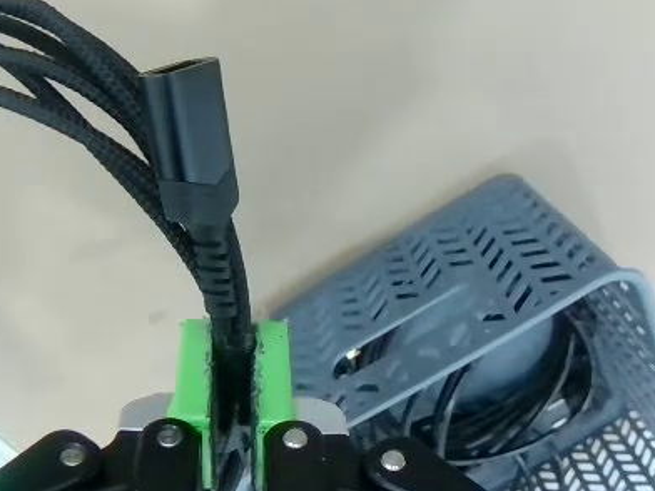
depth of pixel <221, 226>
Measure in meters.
0.113m
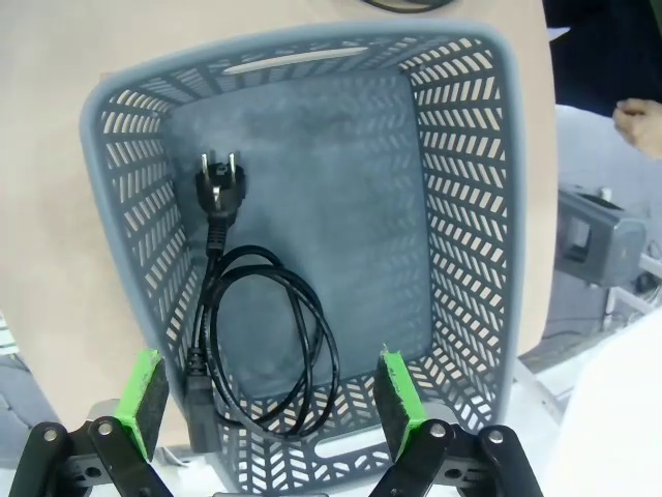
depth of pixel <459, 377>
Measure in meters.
0.323m
